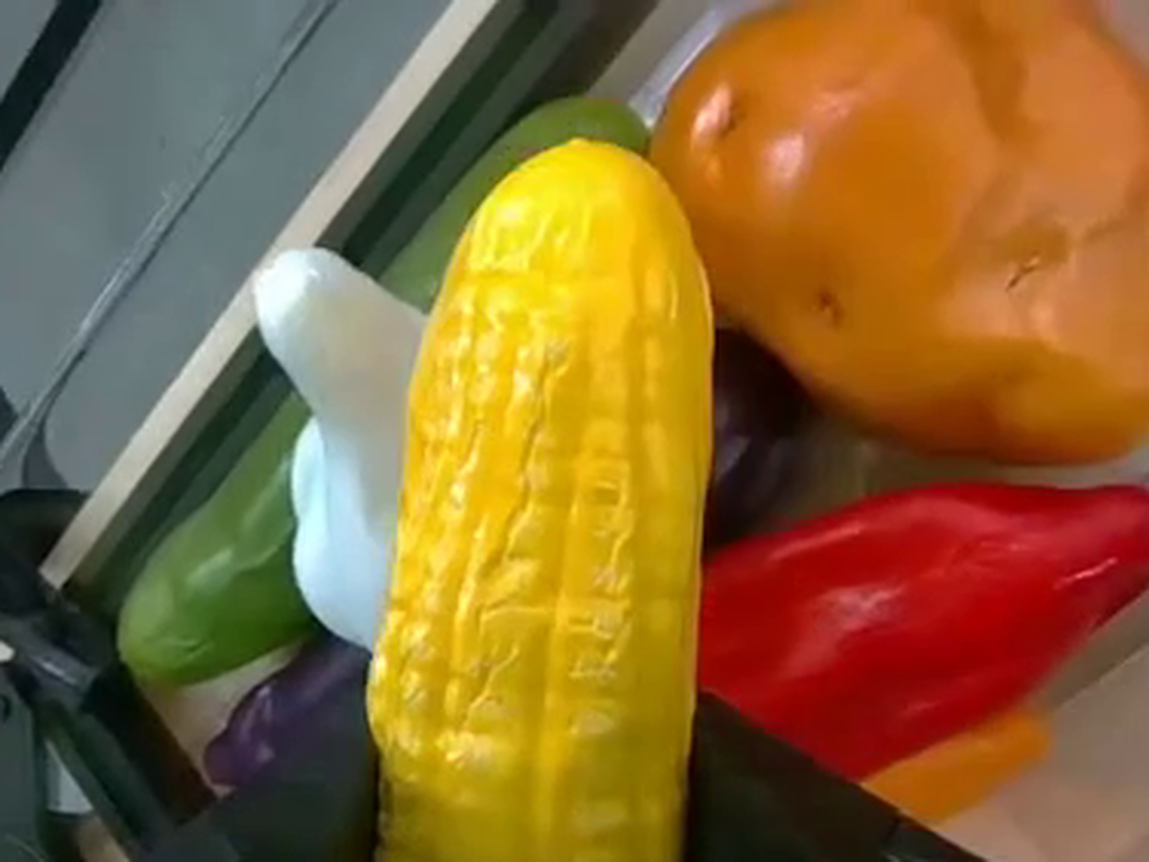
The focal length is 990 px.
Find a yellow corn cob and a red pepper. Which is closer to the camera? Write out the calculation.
Yellow corn cob: pixel (533, 655), depth ~ 8.3 cm
Red pepper: pixel (899, 612), depth ~ 14.4 cm
Depths: 8.3 < 14.4
Closer to the camera: yellow corn cob
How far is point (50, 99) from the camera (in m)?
1.351
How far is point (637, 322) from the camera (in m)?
0.085
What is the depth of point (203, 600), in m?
0.213
